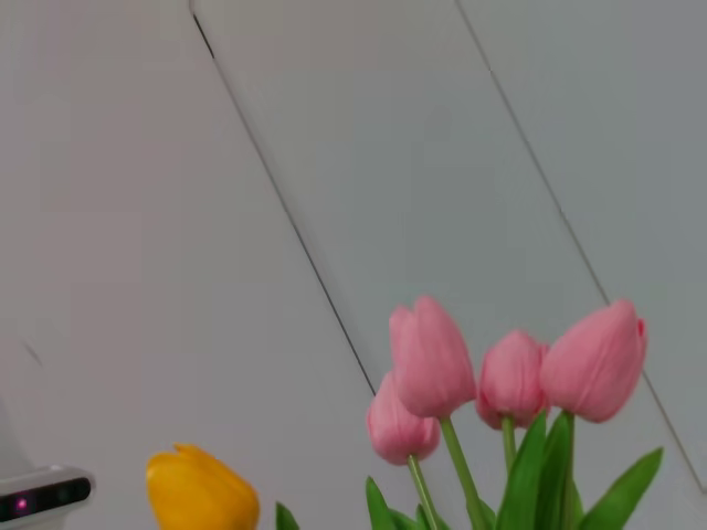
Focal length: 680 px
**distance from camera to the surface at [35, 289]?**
613 mm

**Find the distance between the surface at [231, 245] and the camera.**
634 mm

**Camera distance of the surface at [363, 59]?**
634 mm

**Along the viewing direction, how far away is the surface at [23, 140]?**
623 mm

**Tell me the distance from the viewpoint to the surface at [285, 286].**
635 mm

